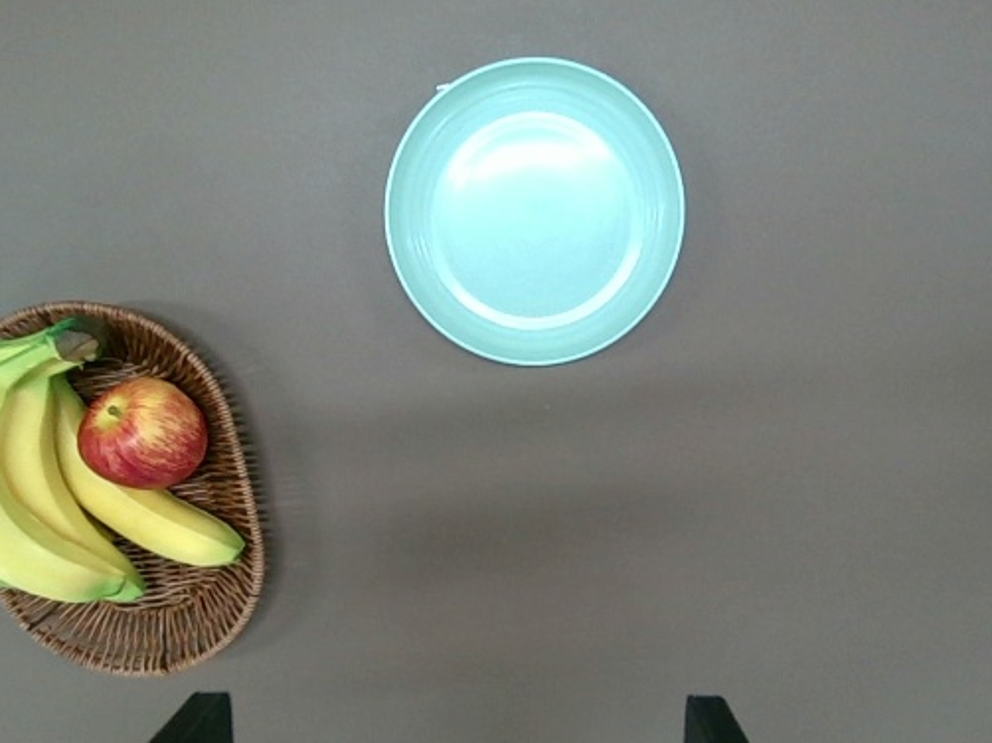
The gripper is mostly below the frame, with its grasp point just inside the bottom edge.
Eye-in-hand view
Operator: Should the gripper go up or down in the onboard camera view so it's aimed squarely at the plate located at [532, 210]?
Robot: up
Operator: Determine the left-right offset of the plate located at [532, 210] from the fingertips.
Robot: right: 1.0 inches
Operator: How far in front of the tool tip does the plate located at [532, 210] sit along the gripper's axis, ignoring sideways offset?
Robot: 14.8 inches
